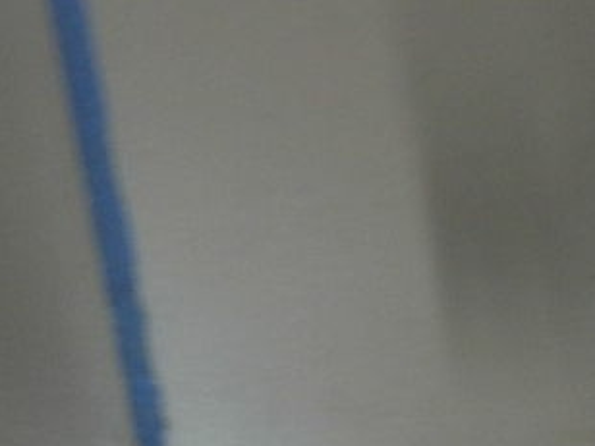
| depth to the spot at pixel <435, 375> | 23cm |
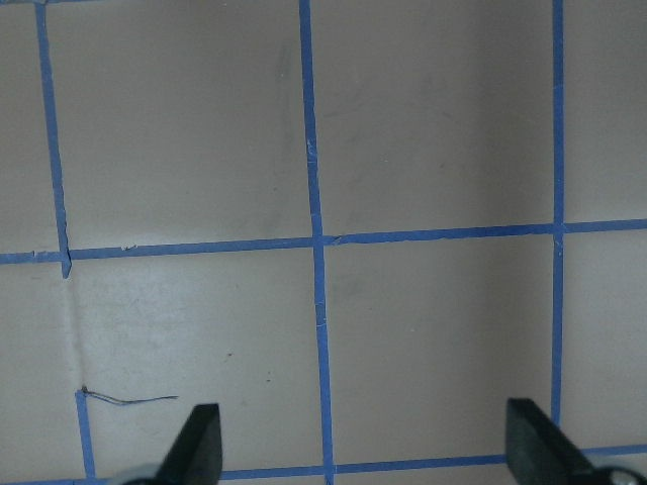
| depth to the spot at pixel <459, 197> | 46cm |
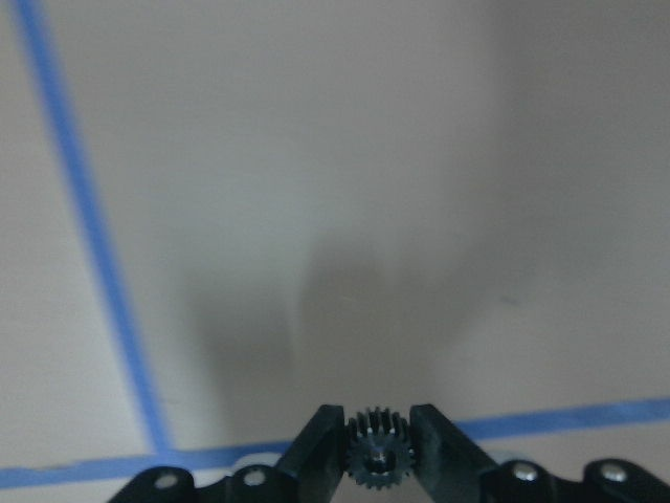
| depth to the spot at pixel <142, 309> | 20cm |
